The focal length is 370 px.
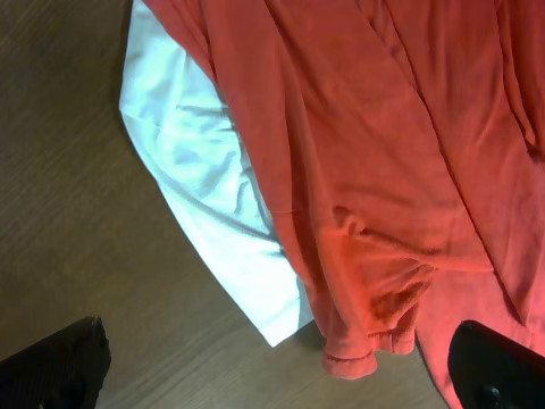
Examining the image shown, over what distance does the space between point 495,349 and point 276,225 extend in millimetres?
197

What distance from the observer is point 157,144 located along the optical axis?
10.30 inches

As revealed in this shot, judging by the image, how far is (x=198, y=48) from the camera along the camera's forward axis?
246 millimetres

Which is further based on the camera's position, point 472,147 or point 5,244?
point 5,244

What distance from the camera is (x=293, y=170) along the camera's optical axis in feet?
0.832

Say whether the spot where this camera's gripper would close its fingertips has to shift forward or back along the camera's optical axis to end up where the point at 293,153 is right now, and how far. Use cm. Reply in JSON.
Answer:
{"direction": "forward", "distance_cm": 15.6}

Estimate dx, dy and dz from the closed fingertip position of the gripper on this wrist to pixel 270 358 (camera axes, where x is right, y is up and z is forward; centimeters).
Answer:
(-0.3, -9.6, 21.6)

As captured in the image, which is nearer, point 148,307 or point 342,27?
point 342,27

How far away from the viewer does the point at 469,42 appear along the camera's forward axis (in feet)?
0.792

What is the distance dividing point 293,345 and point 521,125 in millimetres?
239

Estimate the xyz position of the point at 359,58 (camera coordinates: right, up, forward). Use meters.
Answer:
(0.058, 0.098, 0.245)

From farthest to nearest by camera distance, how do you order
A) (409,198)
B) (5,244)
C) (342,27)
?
1. (5,244)
2. (409,198)
3. (342,27)

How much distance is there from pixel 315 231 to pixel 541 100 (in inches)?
6.91

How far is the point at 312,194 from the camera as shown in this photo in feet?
0.813

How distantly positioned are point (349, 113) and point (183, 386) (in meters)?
0.266

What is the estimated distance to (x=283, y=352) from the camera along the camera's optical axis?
0.309 meters

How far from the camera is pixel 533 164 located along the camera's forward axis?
0.257 m

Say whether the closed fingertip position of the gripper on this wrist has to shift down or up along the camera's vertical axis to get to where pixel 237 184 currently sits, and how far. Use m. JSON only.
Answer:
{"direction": "up", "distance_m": 0.049}

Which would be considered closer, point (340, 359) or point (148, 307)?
point (340, 359)

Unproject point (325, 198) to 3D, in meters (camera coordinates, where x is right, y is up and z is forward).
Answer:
(0.036, 0.004, 0.248)

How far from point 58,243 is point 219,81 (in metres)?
0.183

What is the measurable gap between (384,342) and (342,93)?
0.195m

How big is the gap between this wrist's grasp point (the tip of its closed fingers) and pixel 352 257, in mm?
182

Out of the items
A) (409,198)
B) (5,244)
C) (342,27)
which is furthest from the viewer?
(5,244)

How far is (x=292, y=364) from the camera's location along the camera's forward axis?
1.023 feet

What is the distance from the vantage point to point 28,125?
272mm

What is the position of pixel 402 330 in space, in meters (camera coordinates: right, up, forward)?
(0.101, -0.097, 0.284)
